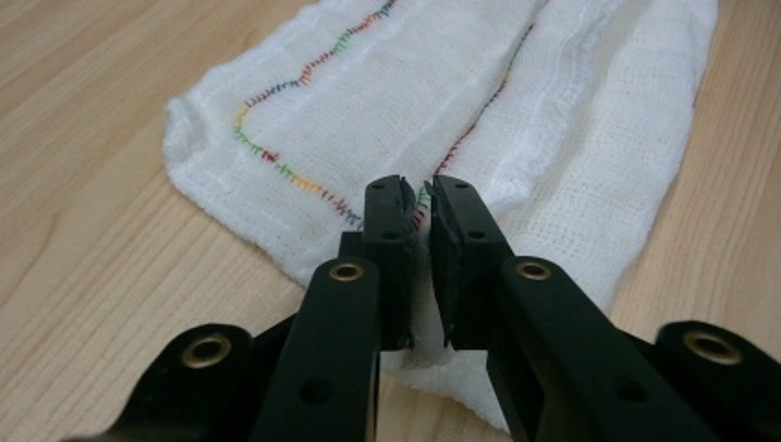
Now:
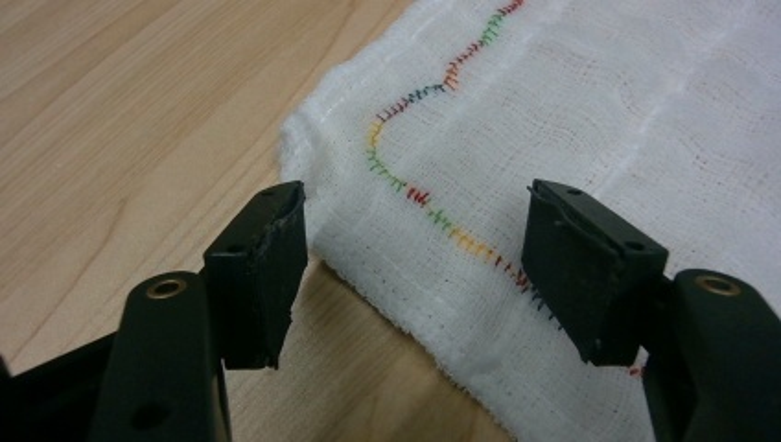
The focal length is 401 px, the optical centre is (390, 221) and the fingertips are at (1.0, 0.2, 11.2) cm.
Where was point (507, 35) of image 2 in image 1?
[352, 48]
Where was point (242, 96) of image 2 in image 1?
[156, 120]
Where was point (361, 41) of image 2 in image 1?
[243, 50]
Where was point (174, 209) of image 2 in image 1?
[104, 216]
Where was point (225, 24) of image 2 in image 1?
[136, 63]
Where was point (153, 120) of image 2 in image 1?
[79, 147]
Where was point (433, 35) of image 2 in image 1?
[296, 46]
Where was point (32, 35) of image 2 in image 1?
out of view
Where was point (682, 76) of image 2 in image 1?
[476, 74]
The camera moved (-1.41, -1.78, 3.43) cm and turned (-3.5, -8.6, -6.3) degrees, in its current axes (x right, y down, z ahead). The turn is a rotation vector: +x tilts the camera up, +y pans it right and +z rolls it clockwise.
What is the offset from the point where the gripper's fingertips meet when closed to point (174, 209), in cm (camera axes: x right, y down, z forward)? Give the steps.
Match in image 1: (104, 216)
Lens distortion: small
Corrected for the turn = (104, 216) rotated by (3.5, 8.6, 6.3) degrees = (189, 167)
Disparity in y = 167 - 209 = -42 px
Pixels from centre = 167 - 221 = -54 px
Depth = (focal length * move down - pixels from centre * move ahead) / disparity = (401 * (-1.78) - (-54) * 3.43) / (-42) = (-713.78 - (-185.22)) / (-42) = -528.56 / (-42) = 12.6 cm
Right of the camera = (x - centre x) * depth / focal length = (174 - 390) * 12.6 / 401 = -6.8 cm
Down from the camera = (y - centre y) * depth / focal length = (209 - 221) * 12.6 / 401 = -0.4 cm
Offset = (right, down, depth) - fingertips = (-6.8, -0.4, 12.6) - (1.0, 0.2, 11.2) = (-7.8, -0.6, 1.4) cm
Is that point where the fingertips would close? no
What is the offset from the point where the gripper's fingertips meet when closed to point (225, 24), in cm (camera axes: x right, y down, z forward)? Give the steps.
Match in image 1: (136, 63)
Lens distortion: small
Corrected for the turn = (136, 63) rotated by (3.5, 8.6, 6.3) degrees = (227, 25)
Disparity in x = 227 - 225 = 2 px, too small to triangulate
Estimated depth ≈ 15.1 cm
Right of the camera = (x - centre x) * depth / focal length = (225 - 390) * 15.1 / 401 = -6.2 cm
Down from the camera = (y - centre y) * depth / focal length = (24 - 221) * 15.1 / 401 = -7.4 cm
Offset = (right, down, depth) - fingertips = (-6.2, -7.4, 15.1) - (1.0, 0.2, 11.2) = (-7.2, -7.6, 3.9) cm
Is that point where the fingertips would close? no
